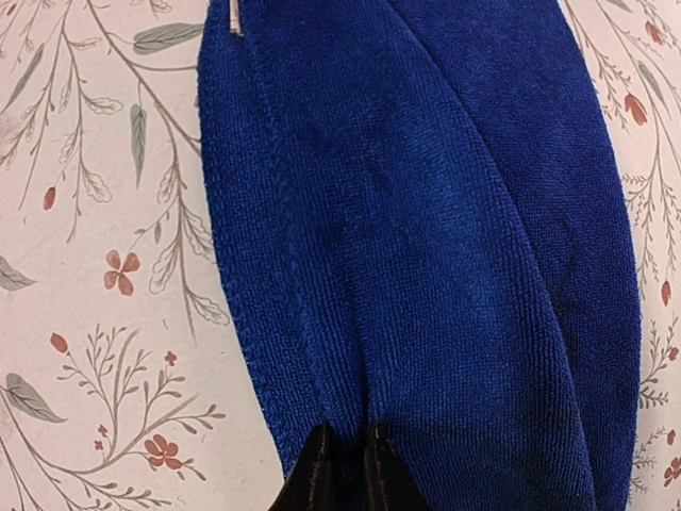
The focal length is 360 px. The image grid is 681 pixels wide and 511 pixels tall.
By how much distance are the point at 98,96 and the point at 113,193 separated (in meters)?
0.040

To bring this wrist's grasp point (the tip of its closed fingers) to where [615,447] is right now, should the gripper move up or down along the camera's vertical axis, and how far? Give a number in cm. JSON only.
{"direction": "down", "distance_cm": 1.8}

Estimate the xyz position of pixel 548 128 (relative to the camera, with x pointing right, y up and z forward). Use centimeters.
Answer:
(7.0, 4.2, 10.5)

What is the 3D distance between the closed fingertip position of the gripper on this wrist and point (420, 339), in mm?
35

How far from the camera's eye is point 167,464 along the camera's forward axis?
3.60 inches

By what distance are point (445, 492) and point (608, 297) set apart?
82 mm

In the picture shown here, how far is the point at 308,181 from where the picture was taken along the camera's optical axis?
0.322 ft

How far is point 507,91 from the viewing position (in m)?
0.106

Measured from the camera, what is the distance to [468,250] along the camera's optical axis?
9.2 cm

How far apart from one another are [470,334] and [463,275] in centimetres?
1.6

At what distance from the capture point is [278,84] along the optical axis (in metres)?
0.101

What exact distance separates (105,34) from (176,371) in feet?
0.422

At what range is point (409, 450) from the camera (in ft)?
0.293

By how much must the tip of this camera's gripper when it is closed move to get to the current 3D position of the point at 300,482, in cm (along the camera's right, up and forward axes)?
(-1.0, 0.5, -3.0)

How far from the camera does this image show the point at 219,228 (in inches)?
3.85

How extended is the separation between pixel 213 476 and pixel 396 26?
0.155 metres

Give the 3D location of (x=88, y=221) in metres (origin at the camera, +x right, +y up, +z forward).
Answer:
(-0.082, 0.010, 0.097)

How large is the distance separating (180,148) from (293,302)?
0.059 meters

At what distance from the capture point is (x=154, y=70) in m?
0.103

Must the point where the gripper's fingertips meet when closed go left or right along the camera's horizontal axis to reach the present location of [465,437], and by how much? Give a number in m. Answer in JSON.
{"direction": "right", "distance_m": 0.033}

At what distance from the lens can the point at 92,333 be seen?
94 millimetres

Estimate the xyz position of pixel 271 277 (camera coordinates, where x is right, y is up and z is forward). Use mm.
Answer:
(-19, -6, 96)
